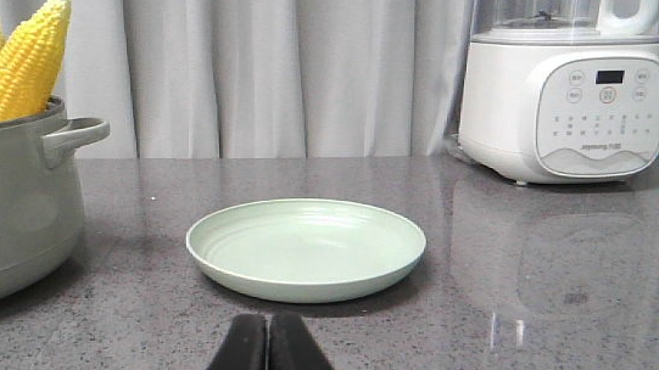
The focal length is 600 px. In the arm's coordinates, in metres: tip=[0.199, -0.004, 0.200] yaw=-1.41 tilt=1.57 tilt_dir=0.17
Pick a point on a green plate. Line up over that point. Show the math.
Green plate: at (306, 248)
Going straight down, the gripper lands: below the image
Offset right in the image ≈ 0.030 m
Offset up in the image ≈ 0.375 m
Image right, in the arm's axes = (cos(yaw), sin(yaw)) = (cos(-1.41), sin(-1.41)) = (0.160, -0.987)
Image up, in the arm's axes = (-sin(yaw), cos(yaw)) = (0.987, 0.160)
Move = offset right × image right + offset up × image up = 0.030 × (0.160, -0.987) + 0.375 × (0.987, 0.160) = (0.375, 0.030) m
New position = tip + move = (0.199, -0.004) + (0.375, 0.030) = (0.574, 0.026) m
Distance to move = √(0.375² + 0.030²) = 0.376 m
Lined up to begin with (within 0.02 m)? 0.376 ≥ 0.02, so no
